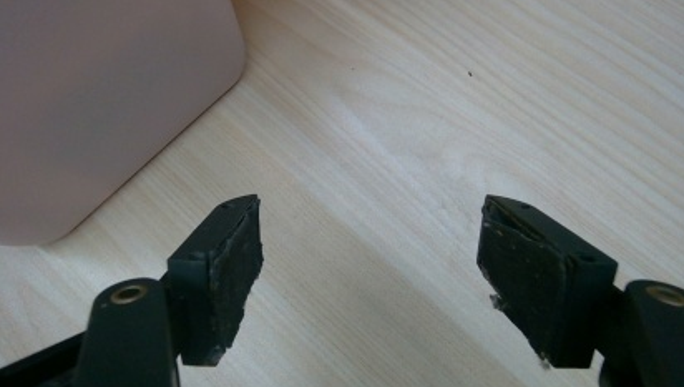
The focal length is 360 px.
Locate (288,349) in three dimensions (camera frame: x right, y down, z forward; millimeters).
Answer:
(-24, 69, 160)

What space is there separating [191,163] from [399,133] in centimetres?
10.8

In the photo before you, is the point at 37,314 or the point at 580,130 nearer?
the point at 37,314

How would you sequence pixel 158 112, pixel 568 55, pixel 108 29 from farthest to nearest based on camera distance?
pixel 568 55
pixel 158 112
pixel 108 29

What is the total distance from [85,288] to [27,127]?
0.274ft

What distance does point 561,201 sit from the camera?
18.1 cm

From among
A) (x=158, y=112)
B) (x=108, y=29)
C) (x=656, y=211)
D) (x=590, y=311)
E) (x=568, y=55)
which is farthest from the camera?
(x=568, y=55)

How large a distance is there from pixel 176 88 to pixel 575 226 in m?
0.199

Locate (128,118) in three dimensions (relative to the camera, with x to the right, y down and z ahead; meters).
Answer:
(-0.089, -0.031, 0.148)

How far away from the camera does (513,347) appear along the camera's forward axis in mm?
161

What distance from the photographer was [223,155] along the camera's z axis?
0.604 ft

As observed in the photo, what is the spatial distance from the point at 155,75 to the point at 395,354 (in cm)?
15.6

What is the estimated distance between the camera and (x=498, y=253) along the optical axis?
0.297 ft

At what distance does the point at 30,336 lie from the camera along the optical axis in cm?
15.9

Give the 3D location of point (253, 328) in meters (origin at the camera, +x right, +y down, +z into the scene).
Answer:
(-0.040, 0.061, 0.162)

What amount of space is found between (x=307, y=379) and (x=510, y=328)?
9.4 centimetres

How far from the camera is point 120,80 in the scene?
0.132 m

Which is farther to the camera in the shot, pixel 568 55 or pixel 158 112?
pixel 568 55

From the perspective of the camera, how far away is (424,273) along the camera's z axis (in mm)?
170

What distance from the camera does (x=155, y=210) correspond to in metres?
0.176

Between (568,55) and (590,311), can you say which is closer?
(590,311)

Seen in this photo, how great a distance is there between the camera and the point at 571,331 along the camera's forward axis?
2.72 inches
